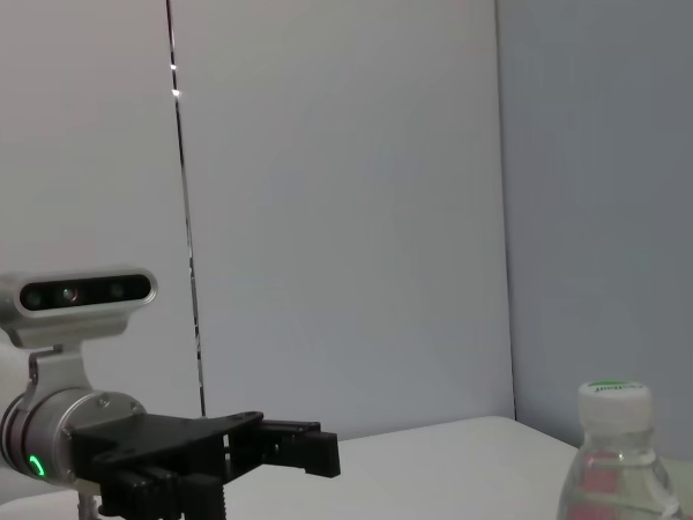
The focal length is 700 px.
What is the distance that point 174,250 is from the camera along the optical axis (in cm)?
80.4

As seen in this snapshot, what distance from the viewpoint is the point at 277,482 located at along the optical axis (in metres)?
0.727

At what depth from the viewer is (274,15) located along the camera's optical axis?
2.696 ft

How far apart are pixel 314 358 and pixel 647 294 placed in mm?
385

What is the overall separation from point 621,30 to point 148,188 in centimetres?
52.2

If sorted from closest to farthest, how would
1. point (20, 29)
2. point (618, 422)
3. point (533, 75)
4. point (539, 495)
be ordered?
point (618, 422)
point (539, 495)
point (20, 29)
point (533, 75)

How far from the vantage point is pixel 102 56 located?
77.2 centimetres

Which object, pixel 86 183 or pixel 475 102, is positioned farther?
pixel 475 102

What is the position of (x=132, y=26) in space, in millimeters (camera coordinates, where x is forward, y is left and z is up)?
(779, 234, 256)

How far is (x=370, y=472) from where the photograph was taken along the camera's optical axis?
2.415 feet

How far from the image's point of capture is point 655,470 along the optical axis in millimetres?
312

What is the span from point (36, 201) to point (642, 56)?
2.065ft

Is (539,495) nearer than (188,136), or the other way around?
(539,495)

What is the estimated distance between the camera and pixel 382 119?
868 millimetres

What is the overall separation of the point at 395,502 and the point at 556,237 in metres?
0.360

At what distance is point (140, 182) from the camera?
78.9 cm

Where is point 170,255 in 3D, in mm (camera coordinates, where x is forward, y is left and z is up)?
(803, 200, 5)

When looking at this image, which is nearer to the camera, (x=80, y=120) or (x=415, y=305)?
(x=80, y=120)

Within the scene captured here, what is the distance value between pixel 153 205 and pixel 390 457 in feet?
1.272

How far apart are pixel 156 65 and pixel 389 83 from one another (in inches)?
10.87

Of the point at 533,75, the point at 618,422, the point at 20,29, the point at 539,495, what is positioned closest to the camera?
the point at 618,422

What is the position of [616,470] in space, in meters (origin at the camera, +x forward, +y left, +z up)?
(0.310, -0.119, -0.093)

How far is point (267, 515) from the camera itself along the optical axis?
64.1 cm
